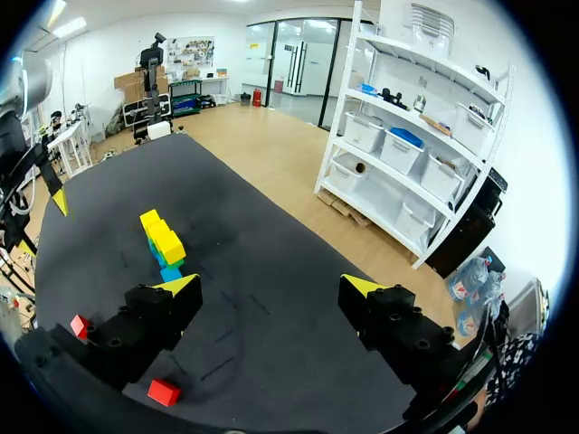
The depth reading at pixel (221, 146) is 2.19 m.
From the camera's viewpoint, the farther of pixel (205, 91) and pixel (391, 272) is pixel (205, 91).
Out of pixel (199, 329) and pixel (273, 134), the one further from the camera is pixel (273, 134).
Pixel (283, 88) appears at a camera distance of 3.30 m.
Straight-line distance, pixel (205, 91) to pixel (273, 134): 2.07 m.
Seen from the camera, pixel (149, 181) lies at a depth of 0.45 m.
